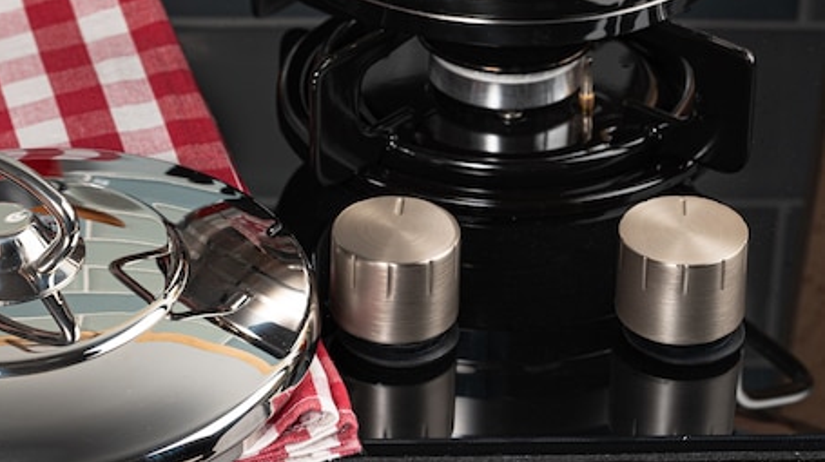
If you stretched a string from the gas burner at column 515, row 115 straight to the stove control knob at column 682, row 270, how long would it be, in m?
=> 0.172 m.
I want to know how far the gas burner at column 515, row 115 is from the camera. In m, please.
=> 1.176 m.
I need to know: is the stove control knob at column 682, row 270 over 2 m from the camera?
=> No.
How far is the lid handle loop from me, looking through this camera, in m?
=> 1.008 m.
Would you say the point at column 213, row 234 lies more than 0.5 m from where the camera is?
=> Yes.
